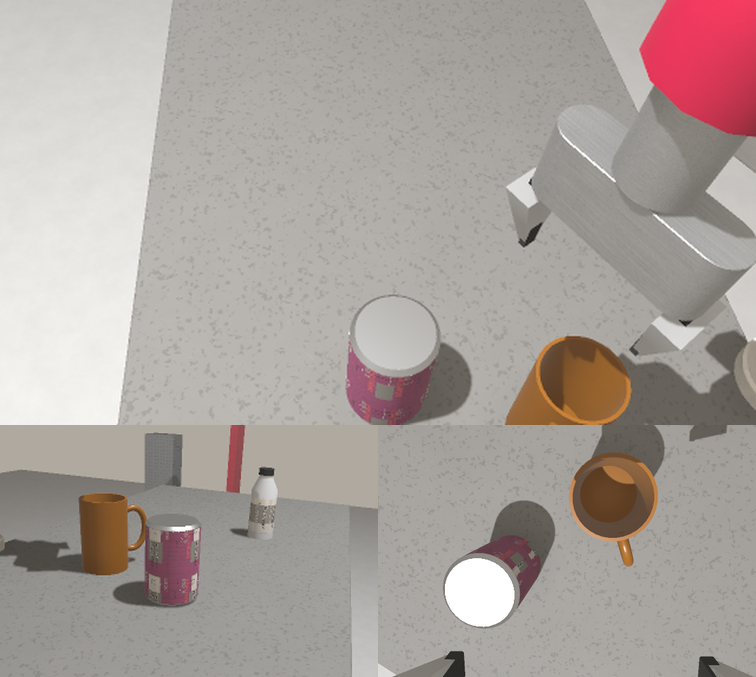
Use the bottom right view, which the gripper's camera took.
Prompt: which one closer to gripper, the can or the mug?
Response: That's the can.

